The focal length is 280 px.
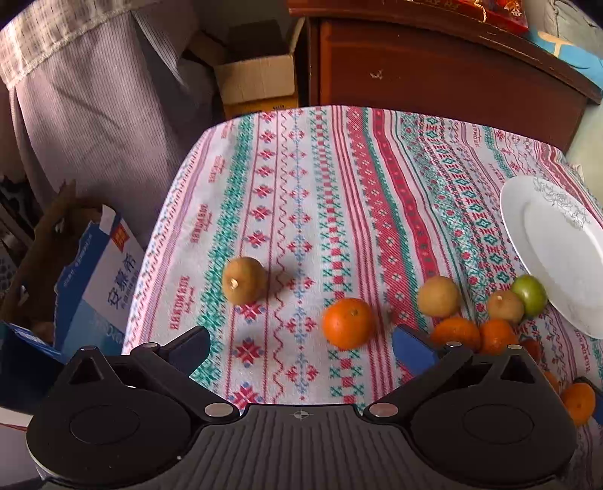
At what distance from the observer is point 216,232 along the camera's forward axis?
216 millimetres

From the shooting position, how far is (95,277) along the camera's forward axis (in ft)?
1.037

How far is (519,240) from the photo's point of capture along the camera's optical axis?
0.197 metres

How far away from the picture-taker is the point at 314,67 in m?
0.264

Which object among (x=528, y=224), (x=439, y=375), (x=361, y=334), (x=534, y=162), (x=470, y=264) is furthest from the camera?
(x=534, y=162)

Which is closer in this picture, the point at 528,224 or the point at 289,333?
the point at 289,333

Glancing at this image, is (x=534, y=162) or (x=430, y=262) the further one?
(x=534, y=162)

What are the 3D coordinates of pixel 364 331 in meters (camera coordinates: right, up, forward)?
(0.034, -0.039, 0.149)

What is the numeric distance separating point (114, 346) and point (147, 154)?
0.302 meters

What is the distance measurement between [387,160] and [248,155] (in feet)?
0.470

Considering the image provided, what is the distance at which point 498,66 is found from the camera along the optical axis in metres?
0.220

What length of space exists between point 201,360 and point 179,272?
0.091 meters

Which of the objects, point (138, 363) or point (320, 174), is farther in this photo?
point (320, 174)

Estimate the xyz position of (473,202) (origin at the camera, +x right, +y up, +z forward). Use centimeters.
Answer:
(16.1, 5.5, 22.7)

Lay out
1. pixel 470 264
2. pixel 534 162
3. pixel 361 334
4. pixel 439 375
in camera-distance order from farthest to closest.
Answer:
1. pixel 534 162
2. pixel 470 264
3. pixel 361 334
4. pixel 439 375

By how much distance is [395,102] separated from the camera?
11.28 inches

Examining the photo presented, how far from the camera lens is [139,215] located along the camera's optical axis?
42.9 cm

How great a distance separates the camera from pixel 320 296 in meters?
0.180

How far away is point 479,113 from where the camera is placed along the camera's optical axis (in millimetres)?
283

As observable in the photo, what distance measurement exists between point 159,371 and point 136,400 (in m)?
0.018

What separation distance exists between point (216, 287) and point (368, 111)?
251 millimetres

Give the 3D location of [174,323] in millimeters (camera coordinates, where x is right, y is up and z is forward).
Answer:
(-85, -42, 169)

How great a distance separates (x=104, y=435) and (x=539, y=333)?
252 mm
